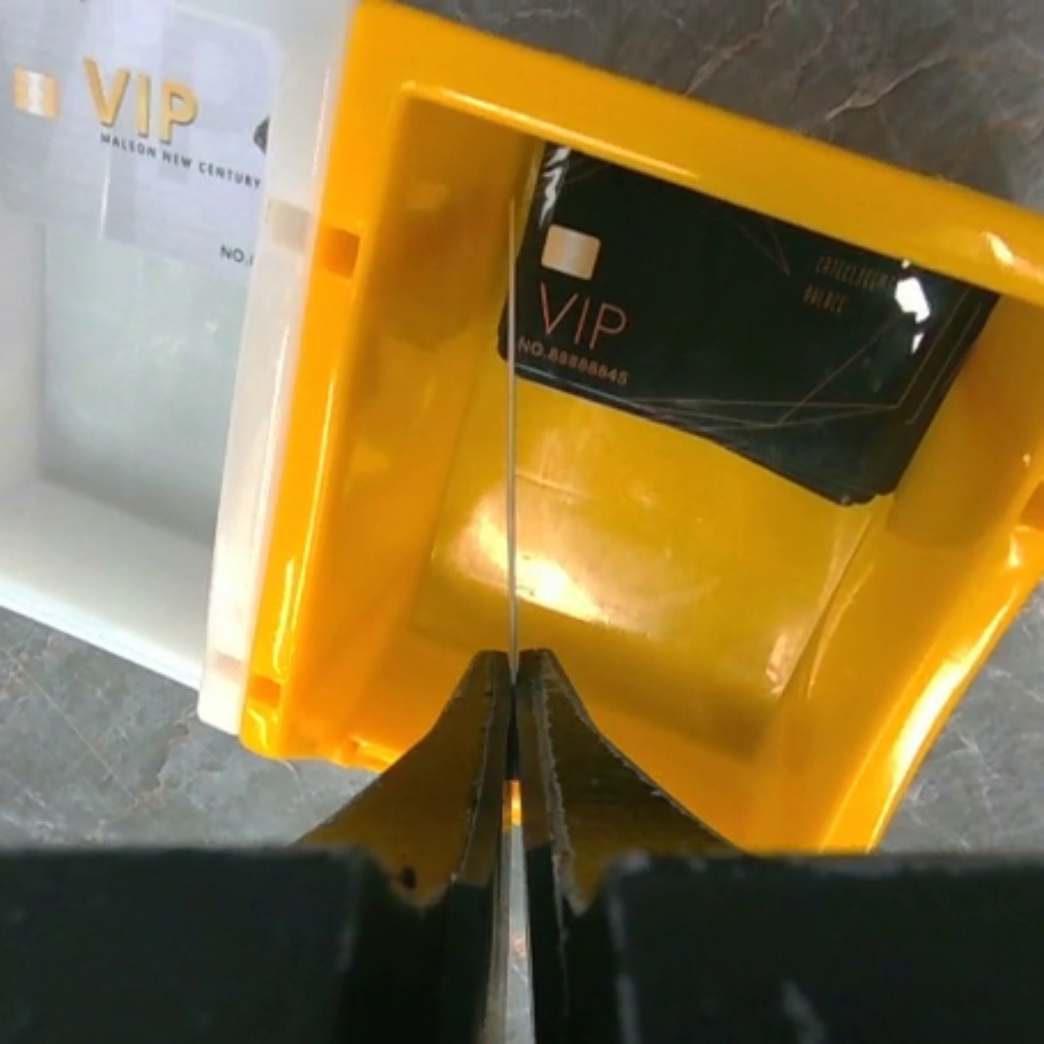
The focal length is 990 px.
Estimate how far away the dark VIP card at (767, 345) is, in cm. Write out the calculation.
Real span ≈ 8.9 cm
Opposite edges: (519, 259), (937, 405)
Apparent span = √((937 - 519)² + (405 - 259)²) = 443 px
Distance from the camera = focal length · real span / apparent span = 990 · 8.9 / 443 = 19.9 cm
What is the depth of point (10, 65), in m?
0.209
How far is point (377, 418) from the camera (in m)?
0.181
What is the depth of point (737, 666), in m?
0.253
